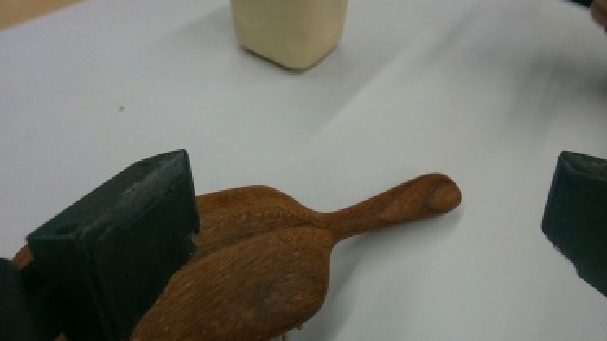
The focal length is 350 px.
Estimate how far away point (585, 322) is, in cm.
21.4
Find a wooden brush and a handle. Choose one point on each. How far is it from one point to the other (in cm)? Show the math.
Wooden brush: at (244, 293), depth ~ 15.3 cm
Handle: at (427, 197), depth ~ 22.2 cm
Offset in the image plane ~ 10.2 cm
Depth offset = 22.2 - 15.3 = 6.9 cm
Distance = sqrt(offset in the image plane**2 + depth offset**2) = sqrt(10.2**2 + 6.9**2) = 12.3 cm
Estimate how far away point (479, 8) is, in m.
0.443
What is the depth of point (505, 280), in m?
0.223
